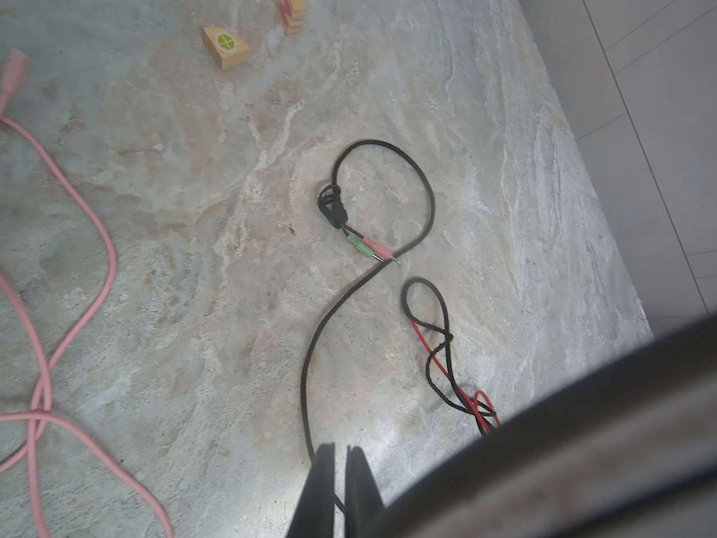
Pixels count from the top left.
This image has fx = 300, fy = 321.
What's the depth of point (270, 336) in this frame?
Approx. 26.1 centimetres.
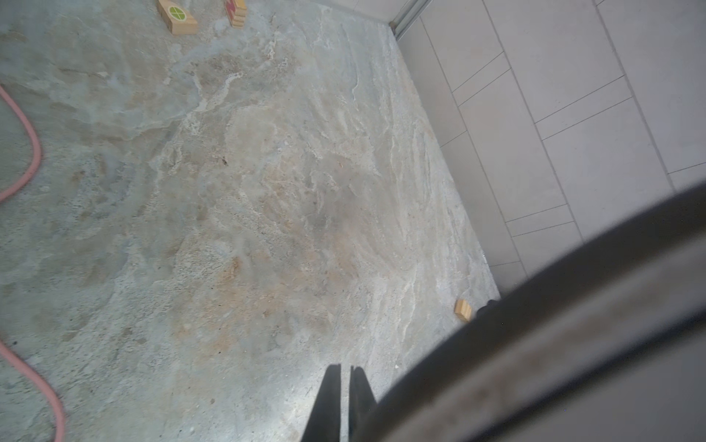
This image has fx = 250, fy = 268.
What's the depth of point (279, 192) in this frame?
Approx. 32.7 centimetres.
